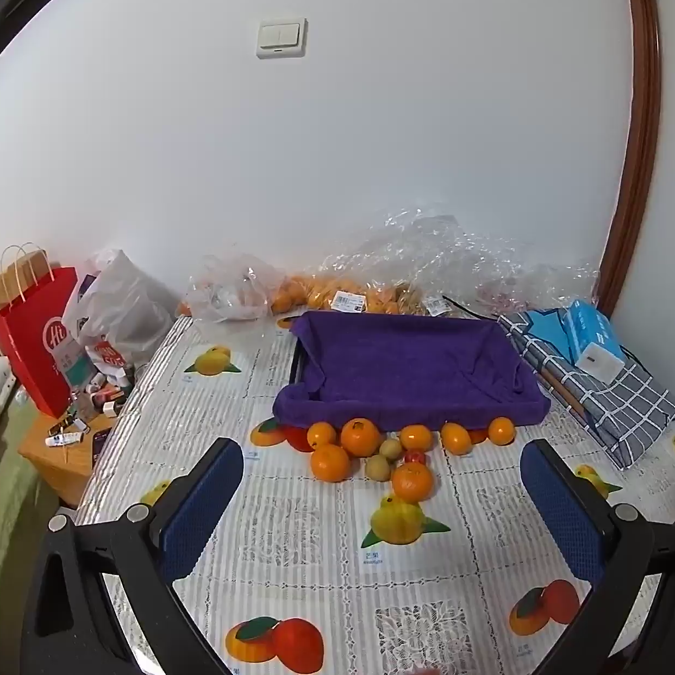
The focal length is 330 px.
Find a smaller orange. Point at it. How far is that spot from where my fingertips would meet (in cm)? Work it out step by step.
Where the fingertips would meet: at (381, 432), depth ~ 13.1 cm
Smaller orange: at (413, 435), depth ~ 35.9 cm
Forward = object depth - fingertip depth = 35.9 - 13.1 = 22.8 cm
Right of the fingertips ~ 3.5 cm
Down from the fingertips ~ 6.5 cm
Distance = sqrt(forward**2 + right**2 + down**2) = sqrt(22.8**2 + 3.5**2 + 6.5**2) = 24.0 cm
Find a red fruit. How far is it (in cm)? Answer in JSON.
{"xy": [558, 597], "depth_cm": 21.9}
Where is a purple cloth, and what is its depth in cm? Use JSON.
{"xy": [398, 372], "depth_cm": 47.9}
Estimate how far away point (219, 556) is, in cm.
23.4
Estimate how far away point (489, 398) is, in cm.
44.5
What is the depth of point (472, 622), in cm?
20.7
